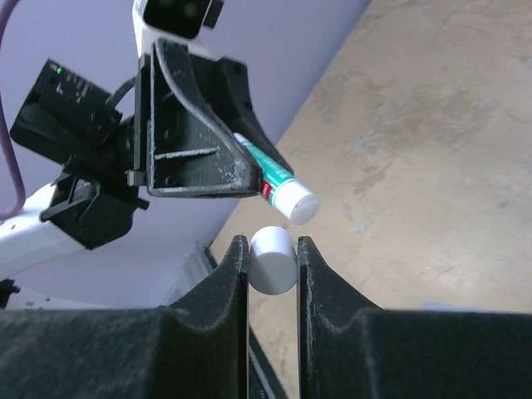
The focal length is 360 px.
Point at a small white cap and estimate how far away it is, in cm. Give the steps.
Pixel: (273, 257)
Edges: (250, 260), (296, 260)
Size in pixels = 296 - 250 = 46 px
Actual size ~ 1.7 cm
Depth = focal length * actual size / size in pixels = 360 * 1.7 / 46 = 13.3 cm
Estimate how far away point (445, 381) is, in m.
0.031
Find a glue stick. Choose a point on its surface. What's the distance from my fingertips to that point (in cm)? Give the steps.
Where the fingertips would meet: at (274, 268), depth ~ 14.8 cm
Glue stick: at (286, 194), depth ~ 17.3 cm
Forward = object depth - fingertip depth = 17.3 - 14.8 = 2.5 cm
Right of the fingertips ~ 0.5 cm
Down from the fingertips ~ -3.1 cm
Total distance = sqrt(forward**2 + right**2 + down**2) = sqrt(2.5**2 + 0.5**2 + (-3.1)**2) = 4.0 cm
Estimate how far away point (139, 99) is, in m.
0.237
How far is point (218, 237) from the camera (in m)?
0.821
